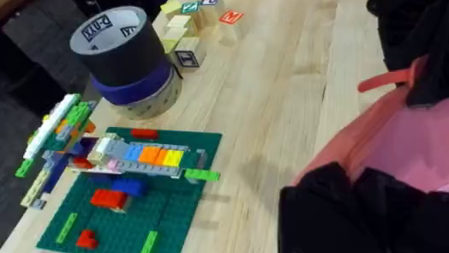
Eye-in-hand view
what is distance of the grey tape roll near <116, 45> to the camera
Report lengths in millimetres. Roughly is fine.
340
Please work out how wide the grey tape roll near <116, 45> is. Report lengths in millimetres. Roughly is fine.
86
